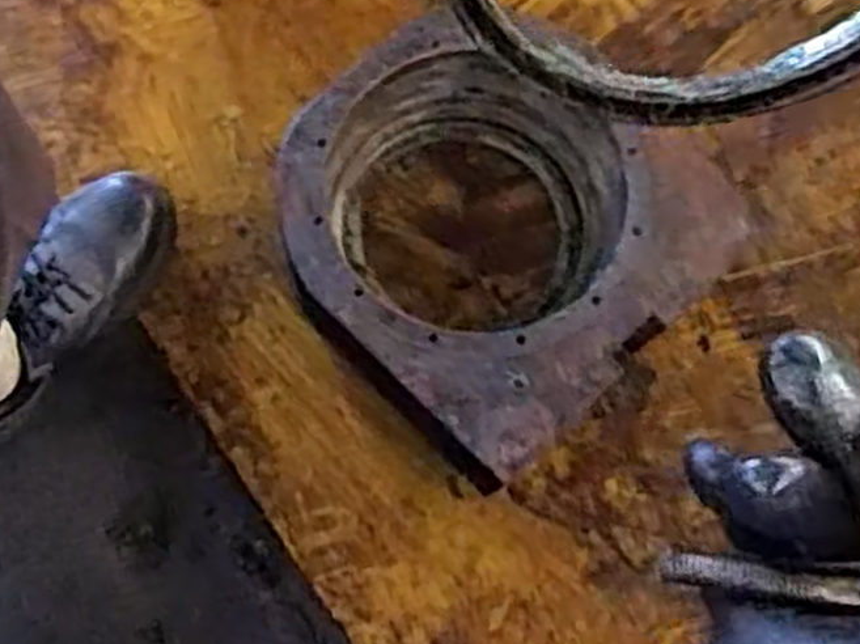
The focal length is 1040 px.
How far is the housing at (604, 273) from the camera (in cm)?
85.2
